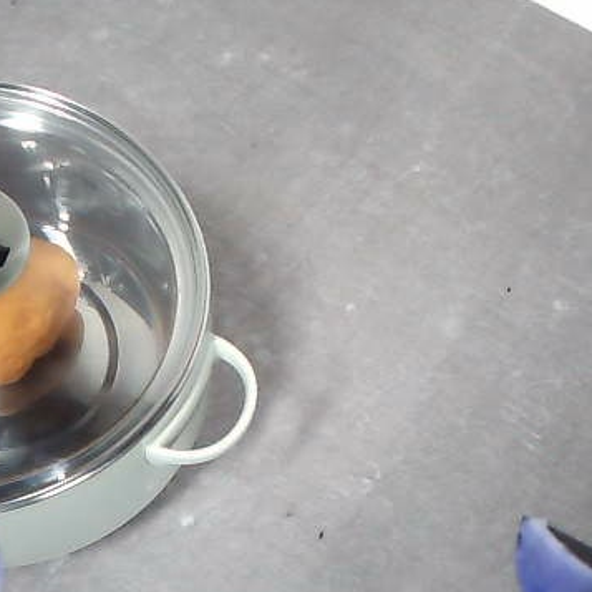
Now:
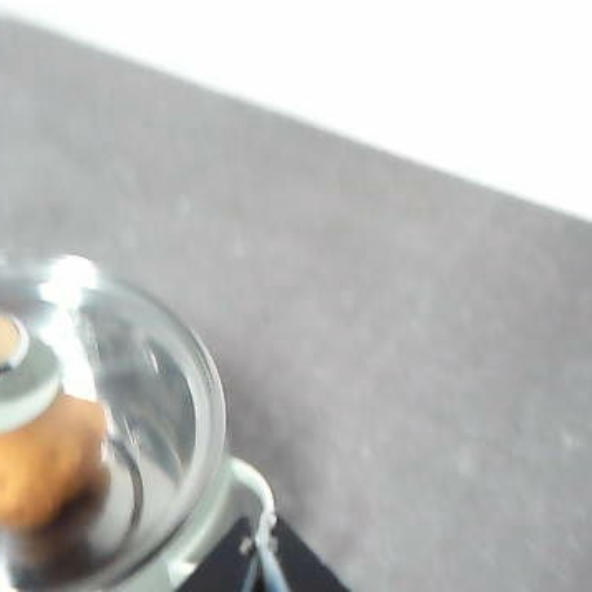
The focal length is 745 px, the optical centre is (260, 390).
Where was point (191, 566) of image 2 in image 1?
[169, 448]
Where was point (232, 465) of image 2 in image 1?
[214, 340]
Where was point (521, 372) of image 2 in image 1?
[521, 227]
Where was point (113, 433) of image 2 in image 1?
[86, 282]
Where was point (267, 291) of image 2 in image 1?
[258, 112]
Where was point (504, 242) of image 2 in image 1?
[524, 69]
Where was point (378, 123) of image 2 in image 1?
out of view
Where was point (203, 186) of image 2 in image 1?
out of view
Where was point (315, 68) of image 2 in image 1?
out of view
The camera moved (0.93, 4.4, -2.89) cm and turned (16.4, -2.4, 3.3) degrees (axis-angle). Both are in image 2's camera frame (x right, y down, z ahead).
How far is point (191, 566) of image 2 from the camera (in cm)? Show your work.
Same point in image 1: (169, 448)
Lens distortion: small
Corrected for the turn = (169, 448) rotated by (-16.4, 2.4, -3.3) degrees = (206, 678)
Shift in y = 678 - 566 = 112 px
Pixels from centre = 678 - 390 = 288 px
Depth = (focal length * move down - pixels from centre * move ahead) / shift = (745 * 4.4 - 288 * (-2.89)) / 112 = (3278 - (-832.32)) / 112 = 4110.32 / 112 = 36.7 cm
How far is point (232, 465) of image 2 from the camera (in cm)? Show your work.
Same point in image 1: (214, 340)
Lens distortion: small
Corrected for the turn = (214, 340) rotated by (-16.4, 2.4, -3.3) degrees = (248, 558)
Shift in y = 558 - 465 = 93 px
Pixels from centre = 558 - 390 = 168 px
Depth = (focal length * move down - pixels from centre * move ahead) / shift = (745 * 4.4 - 168 * (-2.89)) / 93 = (3278 - (-485.52)) / 93 = 3763.52 / 93 = 40.5 cm
